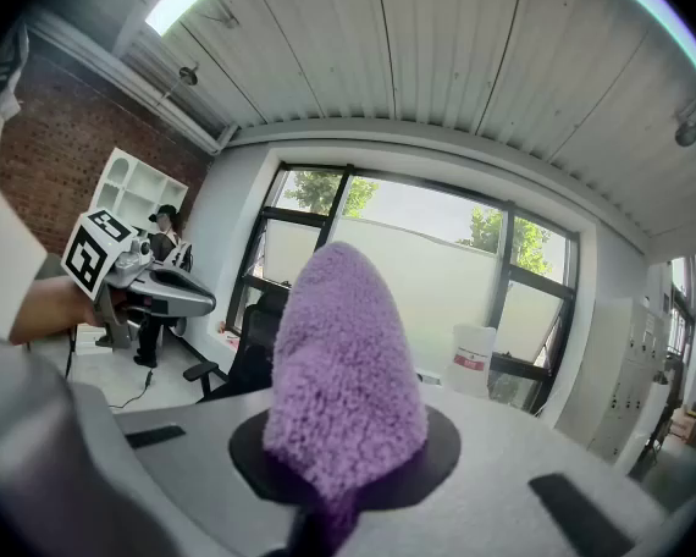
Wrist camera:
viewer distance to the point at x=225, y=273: 188 centimetres
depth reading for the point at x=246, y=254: 209 centimetres
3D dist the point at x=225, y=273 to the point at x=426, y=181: 241 centimetres
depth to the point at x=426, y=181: 168 centimetres
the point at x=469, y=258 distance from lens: 155 centimetres
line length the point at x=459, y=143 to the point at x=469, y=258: 103 centimetres
